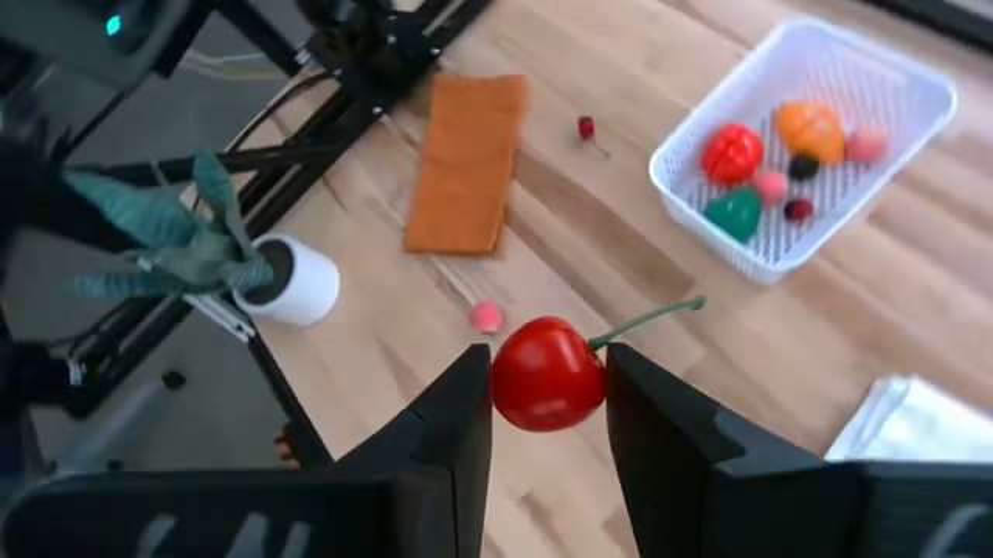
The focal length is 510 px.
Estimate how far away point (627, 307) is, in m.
0.49
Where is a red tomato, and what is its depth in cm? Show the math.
Position in the image: (733, 152)
Edge pixels: (713, 136), (751, 175)
Span in pixels = sqrt((751 - 713)^2 + (175 - 136)^2) = 54 px
Real span ≈ 4.9 cm
Depth = focal length * real span / span in pixels = 510 * 4.9 / 54 = 46.3 cm
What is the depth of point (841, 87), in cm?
44.2
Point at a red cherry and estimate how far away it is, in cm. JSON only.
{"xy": [798, 210], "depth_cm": 44.4}
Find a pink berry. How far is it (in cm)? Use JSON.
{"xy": [484, 316], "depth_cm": 51.0}
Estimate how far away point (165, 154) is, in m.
2.20
